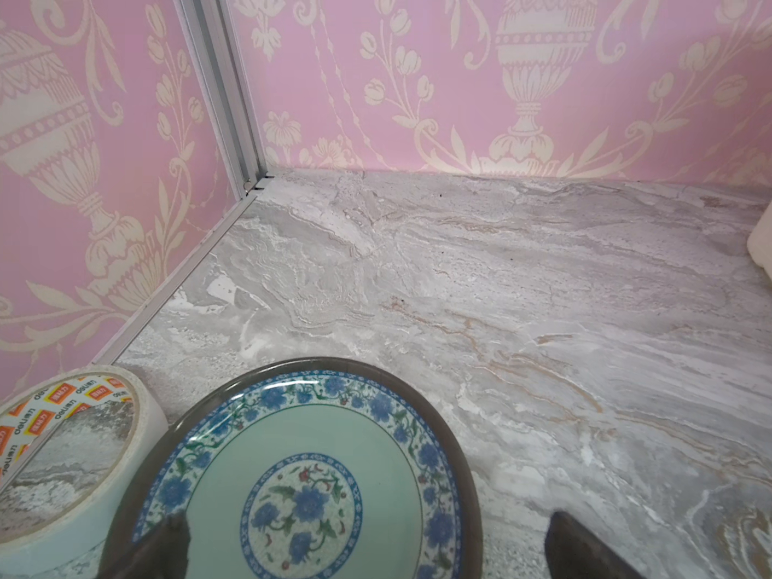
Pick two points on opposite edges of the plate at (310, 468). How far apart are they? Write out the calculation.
Physical size ≈ 15.1 cm
Edges: (120, 507), (477, 507)
Apparent size = 477 − 120 = 357 px
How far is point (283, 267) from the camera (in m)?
0.299
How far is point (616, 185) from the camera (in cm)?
35.1
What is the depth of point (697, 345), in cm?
21.8
